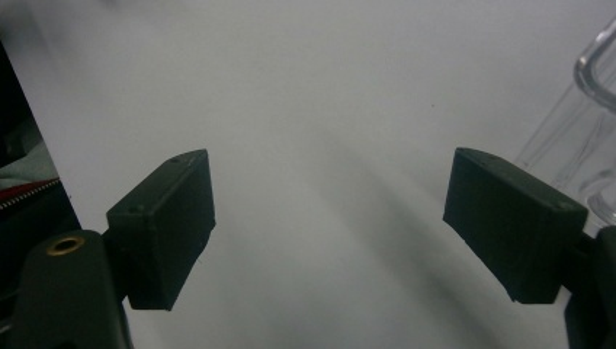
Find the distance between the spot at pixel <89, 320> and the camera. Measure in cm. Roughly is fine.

Somewhere near 5 cm.

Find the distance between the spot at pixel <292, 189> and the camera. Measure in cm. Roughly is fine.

Somewhere near 16 cm.

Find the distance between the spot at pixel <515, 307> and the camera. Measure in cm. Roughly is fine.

Somewhere near 11 cm.

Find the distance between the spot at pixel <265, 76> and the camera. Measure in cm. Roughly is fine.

Somewhere near 19 cm.

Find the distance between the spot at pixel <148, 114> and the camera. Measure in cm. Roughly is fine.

Somewhere near 21 cm.

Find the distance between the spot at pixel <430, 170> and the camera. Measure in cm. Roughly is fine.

Somewhere near 14 cm.

